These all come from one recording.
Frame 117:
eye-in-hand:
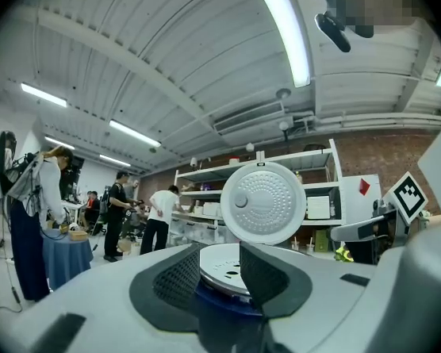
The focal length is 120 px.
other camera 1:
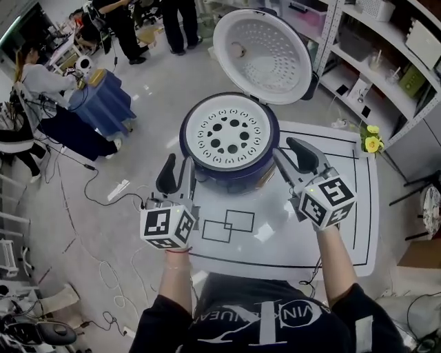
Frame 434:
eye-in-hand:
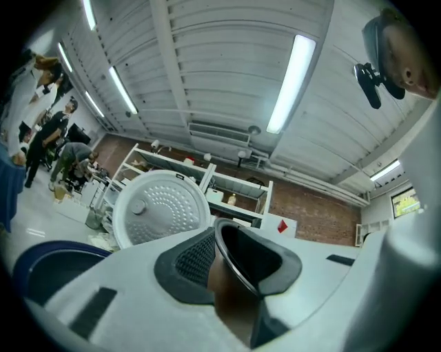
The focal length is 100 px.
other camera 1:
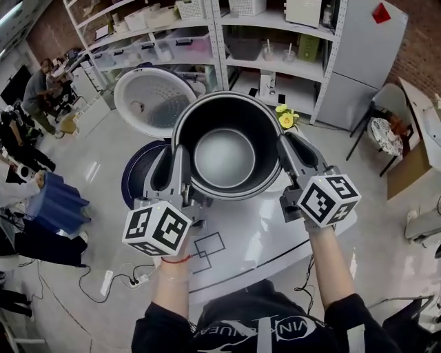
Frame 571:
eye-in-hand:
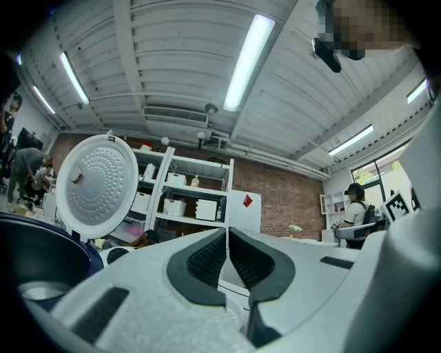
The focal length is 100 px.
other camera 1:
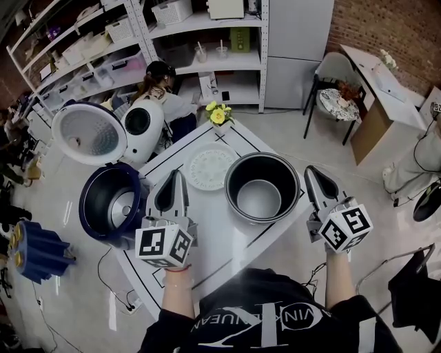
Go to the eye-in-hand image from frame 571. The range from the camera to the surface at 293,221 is 7.3 feet.
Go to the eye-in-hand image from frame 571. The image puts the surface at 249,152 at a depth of 7.4 feet.
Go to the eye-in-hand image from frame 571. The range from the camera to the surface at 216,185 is 6.9 feet.
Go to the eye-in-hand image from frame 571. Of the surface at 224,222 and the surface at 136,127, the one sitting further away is the surface at 136,127.
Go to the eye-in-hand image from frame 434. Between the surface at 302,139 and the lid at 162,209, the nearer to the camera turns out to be the lid at 162,209.
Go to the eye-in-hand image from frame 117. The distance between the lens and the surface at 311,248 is 3.4 feet.
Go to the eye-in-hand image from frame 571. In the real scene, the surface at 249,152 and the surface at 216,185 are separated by 3.4 feet, point to point.
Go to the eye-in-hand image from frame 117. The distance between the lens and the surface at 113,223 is 4.9 feet.
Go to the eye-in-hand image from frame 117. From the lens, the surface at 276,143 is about 7.3 feet away.
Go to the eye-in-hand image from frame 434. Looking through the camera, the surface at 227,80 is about 3.9 feet away.
